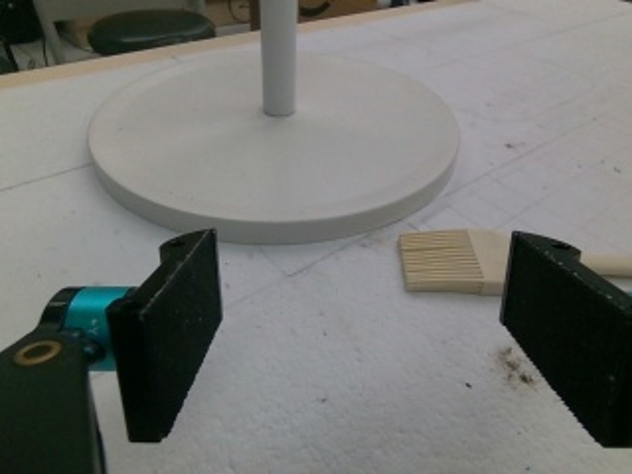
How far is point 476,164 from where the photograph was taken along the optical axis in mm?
238

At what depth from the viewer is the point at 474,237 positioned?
0.605 feet

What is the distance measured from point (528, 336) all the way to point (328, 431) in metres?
0.063

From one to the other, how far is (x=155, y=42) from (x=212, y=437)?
1093mm

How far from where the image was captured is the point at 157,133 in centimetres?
23.0

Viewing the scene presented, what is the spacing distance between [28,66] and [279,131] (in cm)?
228.2

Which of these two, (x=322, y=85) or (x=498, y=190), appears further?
(x=322, y=85)

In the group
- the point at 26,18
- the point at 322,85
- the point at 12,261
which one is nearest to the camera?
the point at 12,261

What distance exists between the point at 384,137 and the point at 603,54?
1.011ft

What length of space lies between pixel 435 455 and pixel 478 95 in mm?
268

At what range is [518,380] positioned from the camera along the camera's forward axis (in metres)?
0.137

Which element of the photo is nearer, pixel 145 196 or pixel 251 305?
pixel 251 305

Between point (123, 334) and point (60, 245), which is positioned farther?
point (60, 245)

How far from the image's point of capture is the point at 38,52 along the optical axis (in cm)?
212.8

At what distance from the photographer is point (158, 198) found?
0.608ft

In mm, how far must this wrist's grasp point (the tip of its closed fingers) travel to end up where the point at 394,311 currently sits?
51

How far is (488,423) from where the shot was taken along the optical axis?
0.126 meters

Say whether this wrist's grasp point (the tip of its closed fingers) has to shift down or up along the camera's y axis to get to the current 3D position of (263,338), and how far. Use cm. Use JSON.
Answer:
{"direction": "down", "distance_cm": 2.7}

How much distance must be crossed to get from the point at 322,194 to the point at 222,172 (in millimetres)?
49

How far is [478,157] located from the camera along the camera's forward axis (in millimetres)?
244

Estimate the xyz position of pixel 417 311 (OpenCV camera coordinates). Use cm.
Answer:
(3.7, 2.7, 15.8)

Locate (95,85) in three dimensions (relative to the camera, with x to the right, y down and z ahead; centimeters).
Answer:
(-15.5, -10.6, 30.1)

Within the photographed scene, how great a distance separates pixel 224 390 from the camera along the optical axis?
0.434 ft

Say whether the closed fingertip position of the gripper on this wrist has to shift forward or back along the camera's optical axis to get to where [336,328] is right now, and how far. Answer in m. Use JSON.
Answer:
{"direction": "forward", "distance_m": 0.037}

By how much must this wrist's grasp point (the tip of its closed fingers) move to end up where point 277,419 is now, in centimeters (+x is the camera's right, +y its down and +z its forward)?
(-2.2, 4.6, 1.2)

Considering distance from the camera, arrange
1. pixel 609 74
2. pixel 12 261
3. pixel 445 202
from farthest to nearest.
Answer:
pixel 609 74 → pixel 445 202 → pixel 12 261

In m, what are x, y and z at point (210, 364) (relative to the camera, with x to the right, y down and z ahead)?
(-0.034, 0.041, 0.138)
